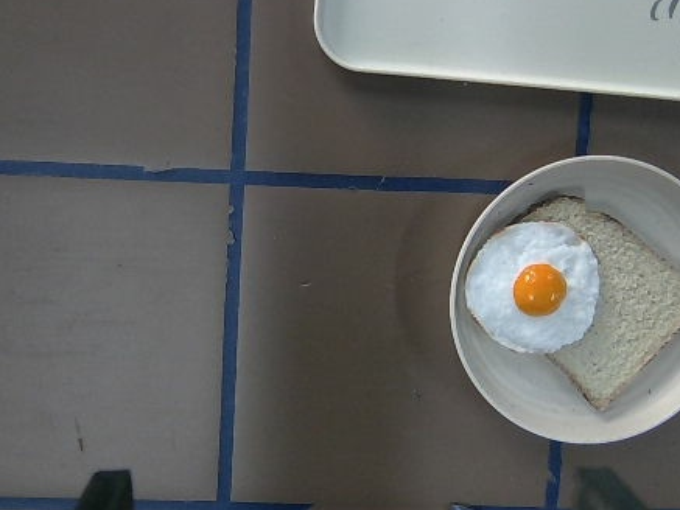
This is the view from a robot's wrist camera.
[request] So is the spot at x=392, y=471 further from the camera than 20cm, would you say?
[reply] Yep.
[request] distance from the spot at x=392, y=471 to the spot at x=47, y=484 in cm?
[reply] 25cm.
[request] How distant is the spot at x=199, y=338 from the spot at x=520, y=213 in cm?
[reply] 24cm.
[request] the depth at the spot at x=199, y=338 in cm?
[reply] 51cm.
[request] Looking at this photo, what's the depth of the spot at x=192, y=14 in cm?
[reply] 48cm.
